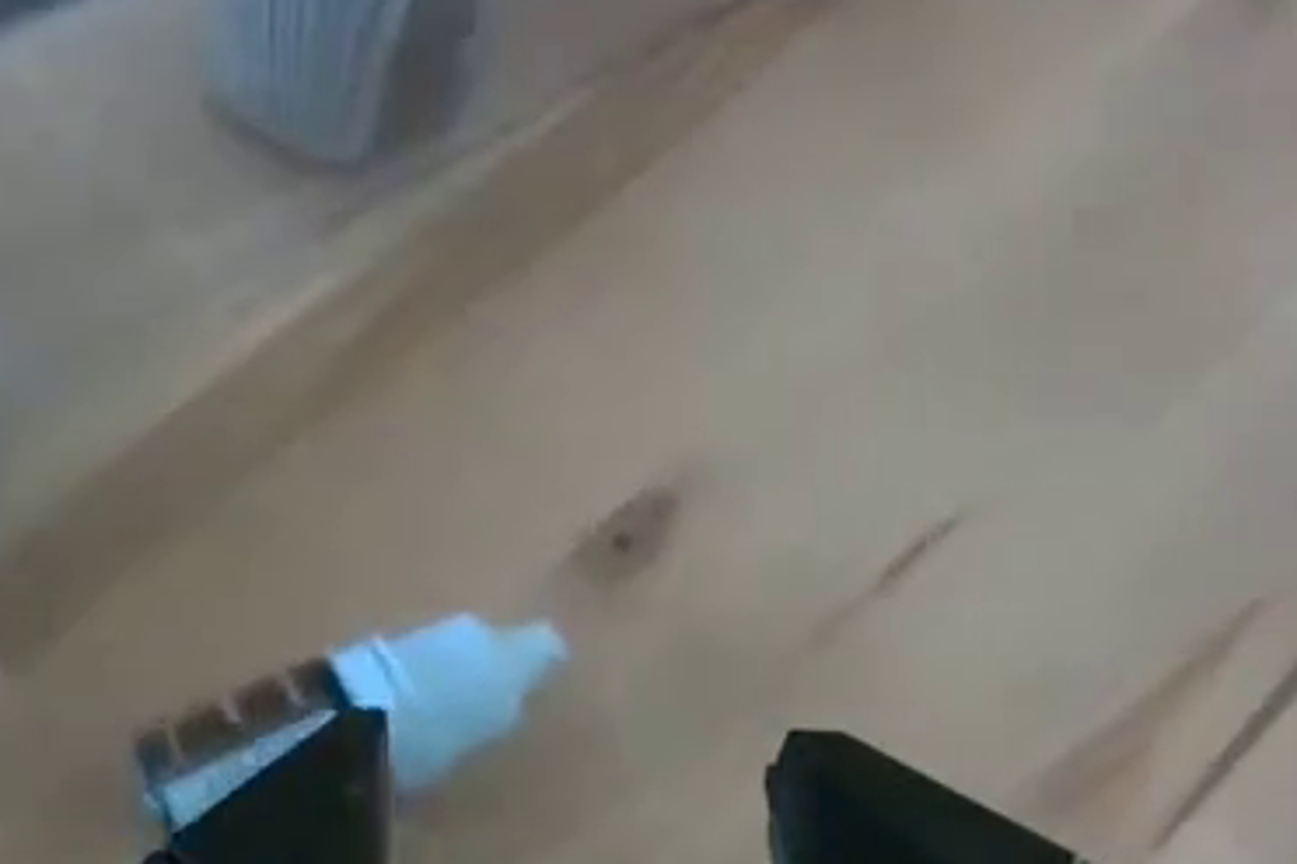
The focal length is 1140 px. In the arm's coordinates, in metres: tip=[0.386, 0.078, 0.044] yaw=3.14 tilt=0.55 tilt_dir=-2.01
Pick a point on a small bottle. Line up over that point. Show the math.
Small bottle: at (445, 676)
Spot straight below the gripper: (502, 758)
Error right in the picture ~ -0.007 m
Error up in the picture ~ 0.010 m
Picture right, in the arm's axes = (cos(yaw), sin(yaw)) = (cos(3.14), sin(3.14)) = (-1.000, 0.002)
Picture up, in the arm's axes = (-sin(yaw), cos(yaw)) = (-0.002, -1.000)
Move = error right * picture right + error up * picture up = -0.007 * (-1.000, 0.002) + 0.010 * (-0.002, -1.000) = (0.007, -0.010) m
Target = tip + move = (0.386, 0.078) + (0.007, -0.010) = (0.393, 0.068) m
Length of the move = sqrt(0.007**2 + (-0.010)**2) = 0.012 m
Lined up to begin with (within 0.02 m)? 0.012 < 0.02, so yes
